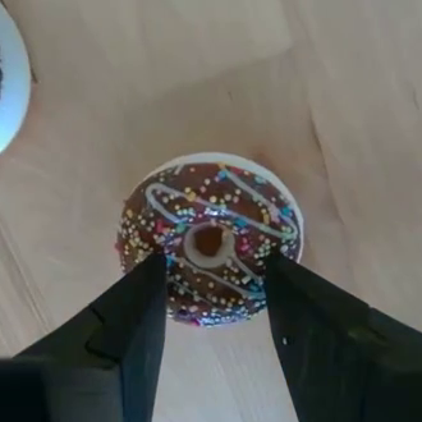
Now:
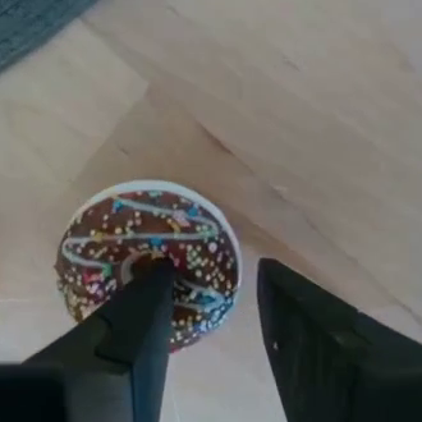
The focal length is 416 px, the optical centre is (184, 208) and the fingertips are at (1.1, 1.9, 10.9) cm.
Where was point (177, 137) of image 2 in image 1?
[283, 109]
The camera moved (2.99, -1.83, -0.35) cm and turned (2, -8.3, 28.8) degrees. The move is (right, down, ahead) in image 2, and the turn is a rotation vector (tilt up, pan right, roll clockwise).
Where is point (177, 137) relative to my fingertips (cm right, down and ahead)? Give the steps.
Same point in image 1: (283, 109)
Lens distortion: small
Corrected for the turn = (283, 109) rotated by (-2, 8.3, -28.8) degrees = (286, 69)
Parallax in x = 286 - 177 = 109 px
Pixels from centre = 286 - 184 = 102 px
Depth = (focal length * move right - pixels from centre * move ahead) / parallax = (416 * 2.99 - 102 * (-0.35)) / 109 = (1243.84 - (-35.7)) / 109 = 1279.54 / 109 = 11.7 cm
Right of the camera = (x - centre x) * depth / focal length = (177 - 184) * 11.7 / 416 = -0.2 cm
Down from the camera = (y - centre y) * depth / focal length = (137 - 208) * 11.7 / 416 = -2.0 cm
Offset = (right, down, depth) - fingertips = (-0.2, -2.0, 11.7) - (1.1, 1.9, 10.9) = (-1.3, -3.9, 0.8) cm
Would closing now pinch that exact spot? no
